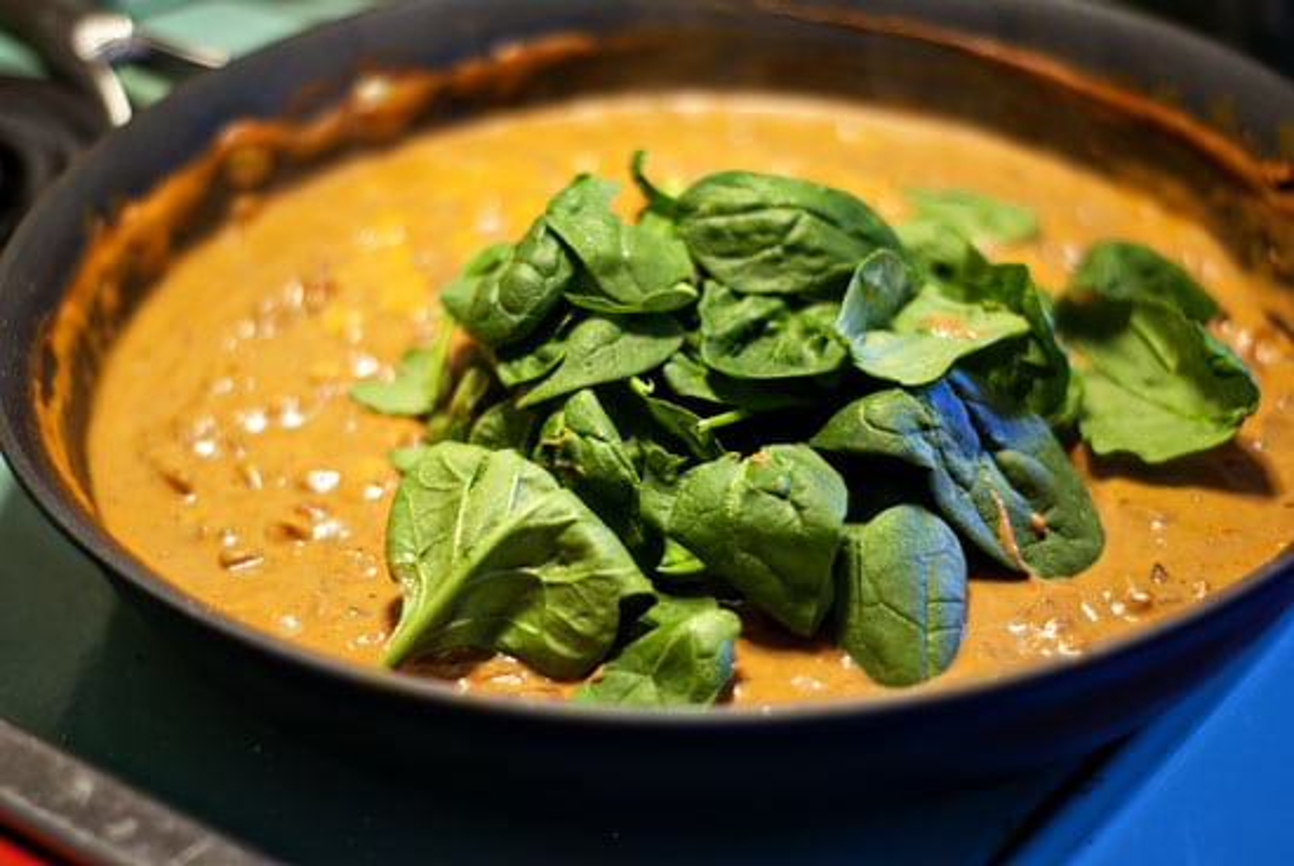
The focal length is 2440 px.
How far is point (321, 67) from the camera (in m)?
0.60
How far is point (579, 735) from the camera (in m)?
0.39
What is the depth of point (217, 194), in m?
0.58
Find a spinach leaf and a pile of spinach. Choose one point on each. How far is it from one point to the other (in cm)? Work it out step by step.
Spinach leaf: pixel (982, 469), depth ≈ 46.2 cm
Pile of spinach: pixel (772, 431), depth ≈ 47.0 cm
Offset across the image ≈ 4.0 cm
Depth offset = 47.0 − 46.2 = 0.8 cm
Total distance = √(offset across the image² + depth offset²) = √(4.0² + 0.8²) = 4.1 cm
